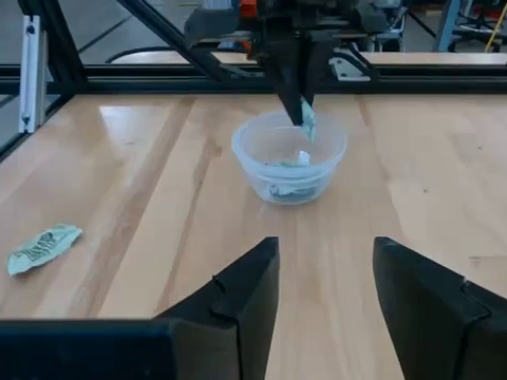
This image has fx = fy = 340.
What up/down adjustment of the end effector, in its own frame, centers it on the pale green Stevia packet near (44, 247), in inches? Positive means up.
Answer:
-3.3
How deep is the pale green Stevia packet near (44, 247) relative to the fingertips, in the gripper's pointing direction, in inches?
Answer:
5.7
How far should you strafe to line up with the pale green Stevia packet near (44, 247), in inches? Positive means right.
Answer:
-8.3
